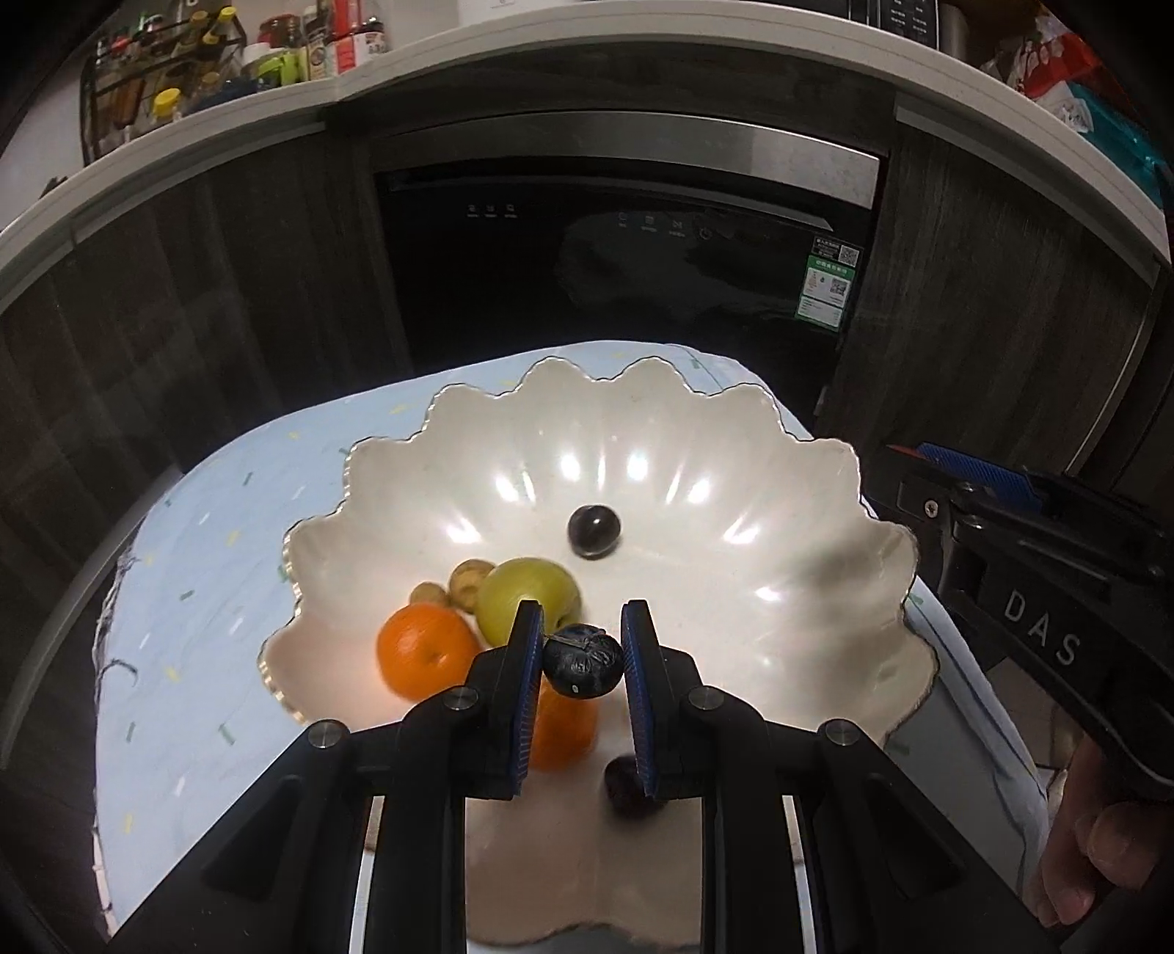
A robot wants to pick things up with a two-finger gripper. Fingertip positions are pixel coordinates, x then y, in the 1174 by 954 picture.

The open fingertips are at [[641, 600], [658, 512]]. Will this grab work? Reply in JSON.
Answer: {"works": false, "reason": "misses"}

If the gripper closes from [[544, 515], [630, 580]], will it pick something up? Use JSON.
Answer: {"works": true}

